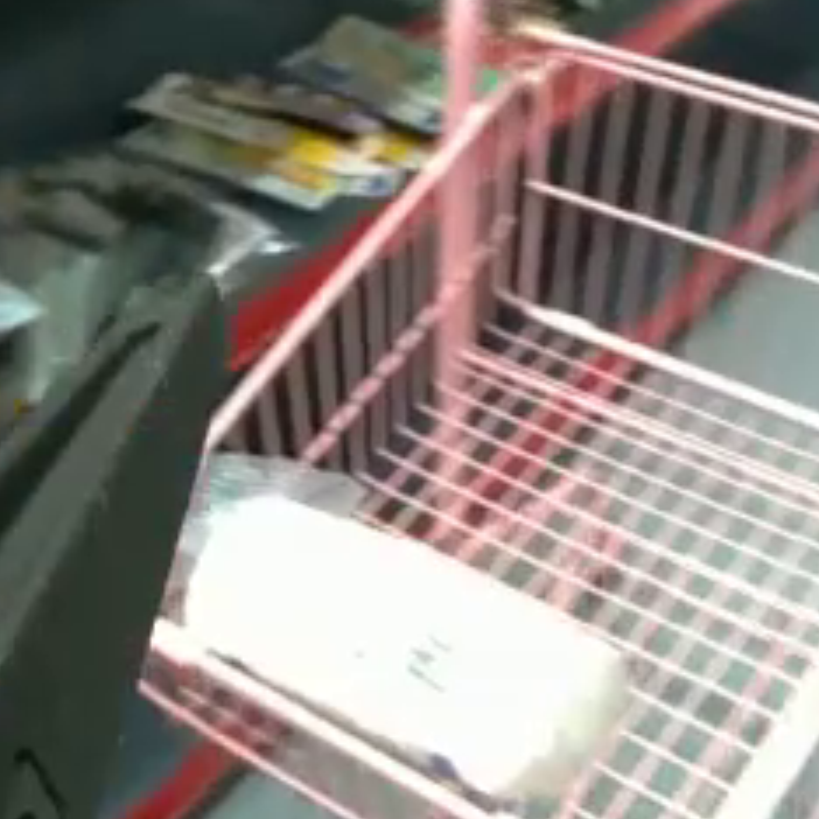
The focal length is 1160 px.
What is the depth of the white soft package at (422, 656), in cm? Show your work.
Actual size ≈ 18.7 cm
Edges: (202, 546), (600, 745)
Size in the image = √((600 − 202)² + (745 − 546)²) = 445 px
Distance = focal length × actual size ÷ size in the image = 1160 × 18.7 ÷ 445 = 48.7 cm
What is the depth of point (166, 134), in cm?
112.1
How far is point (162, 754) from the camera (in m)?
1.127
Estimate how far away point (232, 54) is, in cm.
122.2
